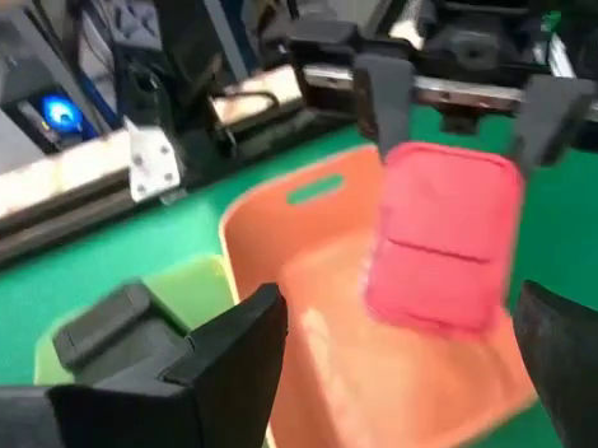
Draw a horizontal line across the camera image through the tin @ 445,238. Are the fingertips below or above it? below
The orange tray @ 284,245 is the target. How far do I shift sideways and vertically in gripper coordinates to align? 7 cm to the left, then 7 cm down
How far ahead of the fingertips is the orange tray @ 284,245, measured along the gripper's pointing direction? 21 cm
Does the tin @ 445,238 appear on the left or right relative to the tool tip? right
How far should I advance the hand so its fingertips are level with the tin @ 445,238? 3 cm
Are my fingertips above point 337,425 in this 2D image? yes
